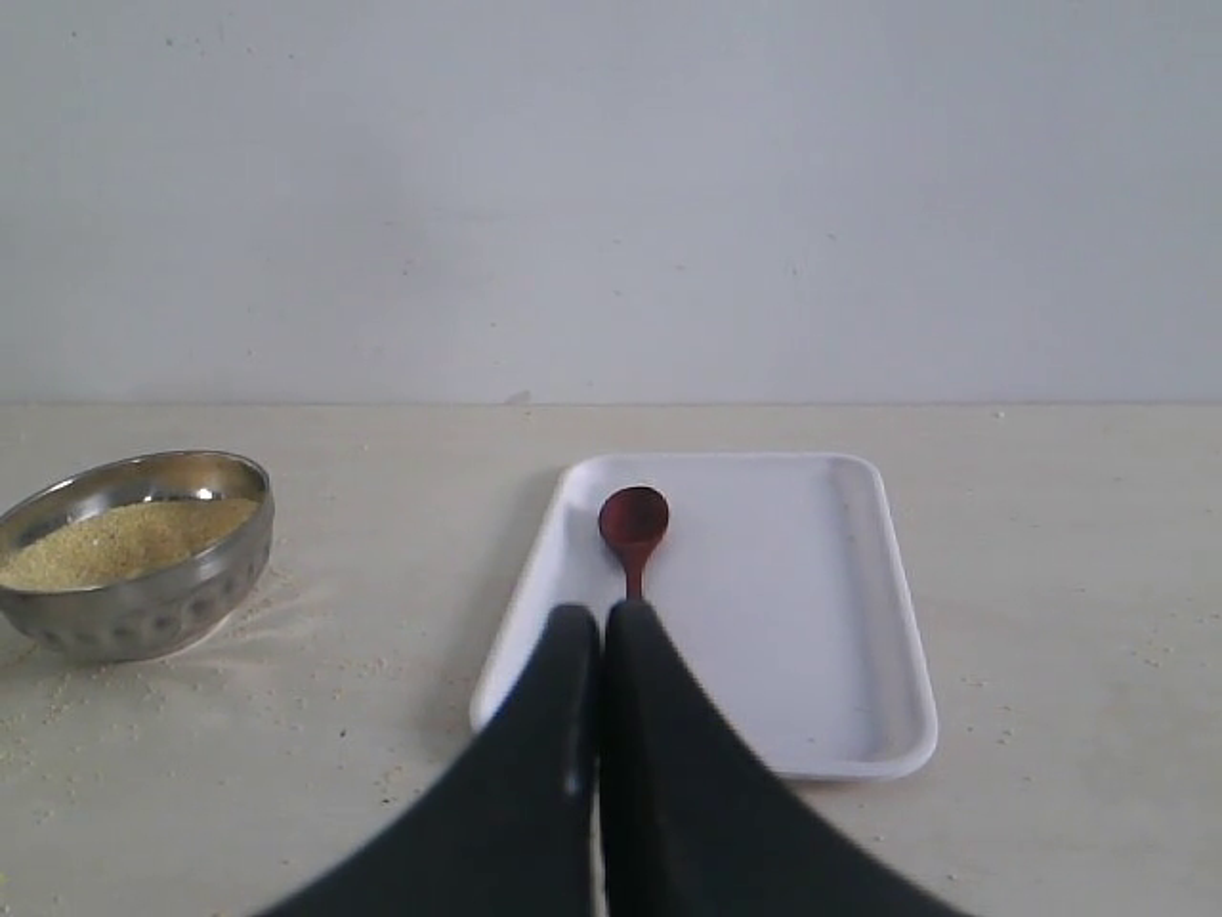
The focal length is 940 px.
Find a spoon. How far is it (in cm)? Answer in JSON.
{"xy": [634, 522], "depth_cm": 53.6}
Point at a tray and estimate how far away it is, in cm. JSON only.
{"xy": [802, 612], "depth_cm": 47.1}
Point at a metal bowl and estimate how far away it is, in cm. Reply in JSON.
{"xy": [134, 583], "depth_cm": 42.7}
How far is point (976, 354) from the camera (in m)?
0.643
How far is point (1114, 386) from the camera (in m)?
0.638
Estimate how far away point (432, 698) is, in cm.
43.7
